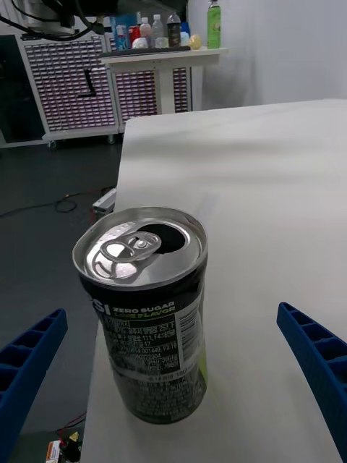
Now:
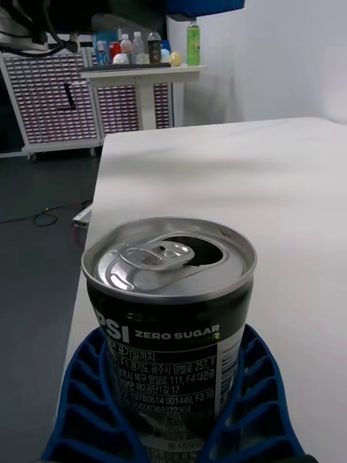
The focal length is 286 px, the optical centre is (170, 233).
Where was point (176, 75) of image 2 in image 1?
[195, 59]
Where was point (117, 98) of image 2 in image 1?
[135, 84]
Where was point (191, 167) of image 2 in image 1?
[211, 149]
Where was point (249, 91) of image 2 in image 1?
[271, 73]
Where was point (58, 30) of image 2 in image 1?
[86, 12]
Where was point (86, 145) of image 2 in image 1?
[104, 132]
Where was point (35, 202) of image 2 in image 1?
[56, 188]
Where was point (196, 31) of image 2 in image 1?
[217, 11]
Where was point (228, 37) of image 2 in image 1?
[250, 16]
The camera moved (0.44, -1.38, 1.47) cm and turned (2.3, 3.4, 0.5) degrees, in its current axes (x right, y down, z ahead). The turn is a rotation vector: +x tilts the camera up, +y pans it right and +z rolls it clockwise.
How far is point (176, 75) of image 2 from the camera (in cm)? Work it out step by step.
In image 1: (195, 59)
Lens distortion: small
Without the rotation = (195, 59) rotated by (-2.3, -3.4, -0.5) degrees = (176, 75)
Parallax in x = 176 - 176 = 0 px, too small to triangulate
Depth by eye ≈ 141.4 cm
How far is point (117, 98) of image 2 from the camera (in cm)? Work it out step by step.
In image 1: (135, 84)
Lens distortion: small
Without the rotation = (135, 84) rotated by (-2.3, -3.4, -0.5) degrees = (117, 97)
Parallax in y = 97 - 98 = -1 px, too small to triangulate
Depth by eye ≈ 292.2 cm
